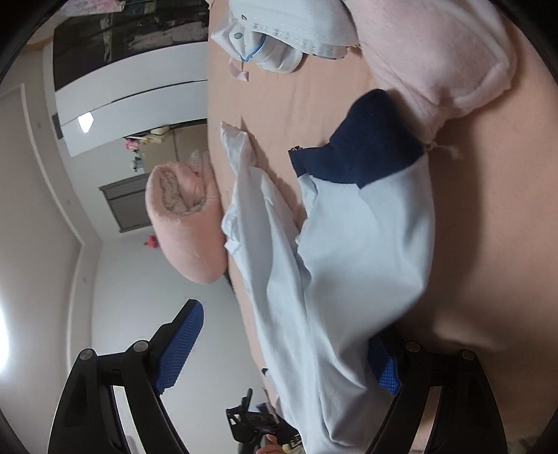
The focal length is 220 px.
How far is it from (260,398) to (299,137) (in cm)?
227.8

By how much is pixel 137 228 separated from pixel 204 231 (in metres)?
2.722

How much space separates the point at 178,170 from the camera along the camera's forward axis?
1120mm

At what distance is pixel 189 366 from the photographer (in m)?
1.840

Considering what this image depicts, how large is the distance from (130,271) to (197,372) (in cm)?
167.1

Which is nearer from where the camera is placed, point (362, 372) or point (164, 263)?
point (362, 372)

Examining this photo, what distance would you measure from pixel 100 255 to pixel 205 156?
2752mm

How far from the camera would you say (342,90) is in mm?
75

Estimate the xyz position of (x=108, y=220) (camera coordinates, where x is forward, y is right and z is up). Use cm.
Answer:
(251.7, -258.3, 35.6)

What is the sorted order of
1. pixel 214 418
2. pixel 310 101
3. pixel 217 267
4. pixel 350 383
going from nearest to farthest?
pixel 350 383
pixel 310 101
pixel 217 267
pixel 214 418

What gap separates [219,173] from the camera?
2.665ft

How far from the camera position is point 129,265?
2.512 meters

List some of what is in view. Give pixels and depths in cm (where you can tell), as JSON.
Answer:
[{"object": "pink garment", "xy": [446, 59]}, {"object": "rolled pink blanket", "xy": [184, 223], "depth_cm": 88.0}, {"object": "white printed garment", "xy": [279, 31]}]

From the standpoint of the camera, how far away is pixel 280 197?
180mm

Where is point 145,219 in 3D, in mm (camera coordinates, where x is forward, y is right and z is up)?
(2841, -2048, 375)

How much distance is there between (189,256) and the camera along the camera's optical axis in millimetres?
1033

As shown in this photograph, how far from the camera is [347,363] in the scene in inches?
2.95

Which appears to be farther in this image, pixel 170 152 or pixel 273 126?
pixel 170 152
